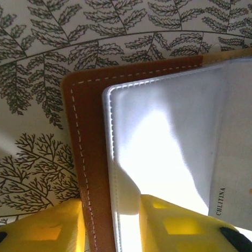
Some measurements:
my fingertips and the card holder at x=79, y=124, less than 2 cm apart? No.
